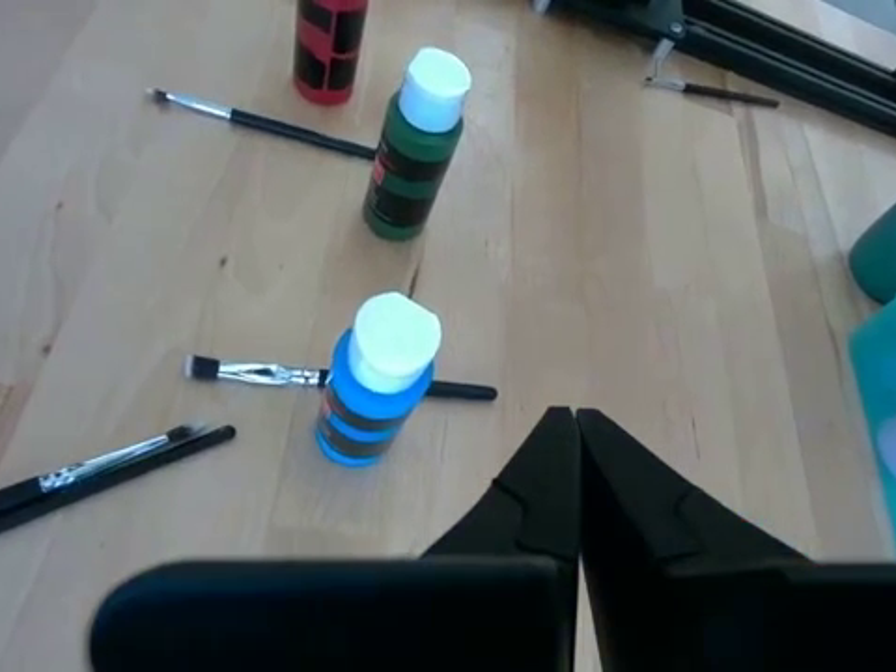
To look directly at the thin paintbrush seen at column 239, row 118, should a person sharing the camera's viewpoint turn left or right? Answer: left
Ranking the objects by how close they appear to the image's bottom edge, closest first, does the green bottle seen at column 422, row 120 rank above the blue bottle seen at column 385, row 351? Answer: no
If the arm must grab whichever item is horizontally nearer the left edge of the image, which does it take, the green bottle seen at column 422, row 120 or the thin paintbrush? Answer: the thin paintbrush
Would it be incorrect to say the thin paintbrush sits farther from the lens than the blue bottle seen at column 385, row 351? Answer: no
A horizontal line sweeps up the photo from the bottom edge. Which of the thin paintbrush or the blue bottle seen at column 385, row 351 does it touch first? Answer: the blue bottle
